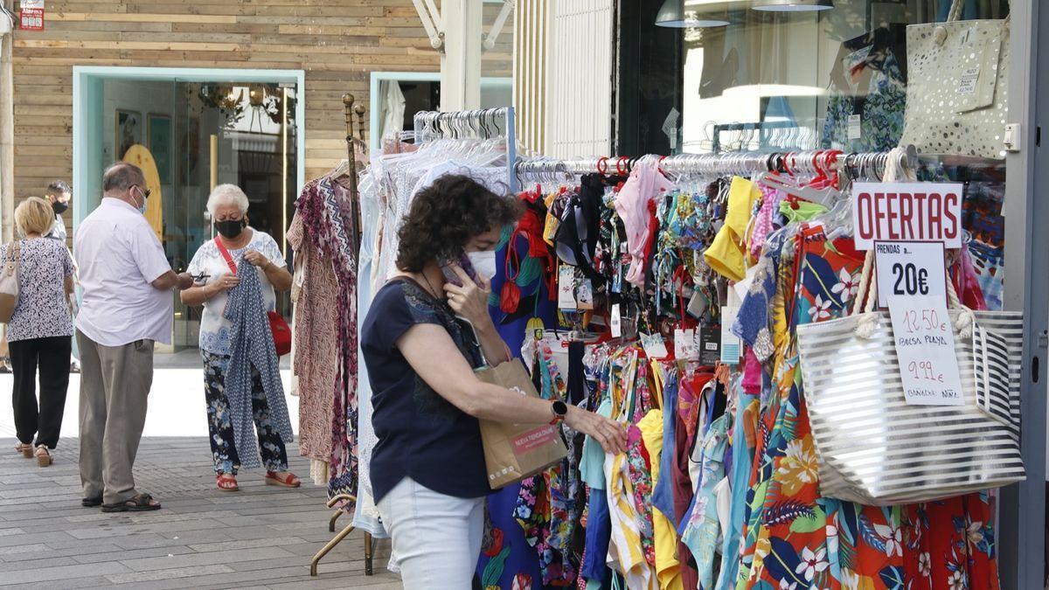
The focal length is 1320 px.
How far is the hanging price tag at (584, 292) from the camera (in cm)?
478.5
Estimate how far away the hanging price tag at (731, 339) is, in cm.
396.3
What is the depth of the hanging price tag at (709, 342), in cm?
425.4
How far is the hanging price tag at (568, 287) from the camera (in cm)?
480.5
